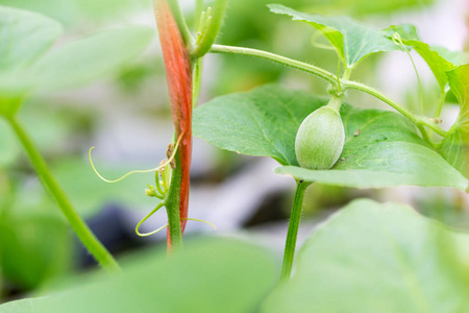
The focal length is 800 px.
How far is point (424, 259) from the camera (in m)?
0.347
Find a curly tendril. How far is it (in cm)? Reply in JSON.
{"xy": [136, 171], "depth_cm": 43.6}
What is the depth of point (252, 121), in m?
0.468
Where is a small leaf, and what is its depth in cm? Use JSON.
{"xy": [343, 34], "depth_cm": 45.7}
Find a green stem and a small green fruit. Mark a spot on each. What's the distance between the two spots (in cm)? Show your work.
Green stem: at (329, 78), depth ~ 43.7 cm
Small green fruit: at (320, 139), depth ~ 41.2 cm
Difference in the image plane ~ 3.5 cm
Depth difference = 43.7 - 41.2 = 2.5 cm
Total distance = sqrt(difference in the image plane**2 + depth difference**2) = sqrt(3.5**2 + 2.5**2) = 4.3 cm
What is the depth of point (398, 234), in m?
0.351
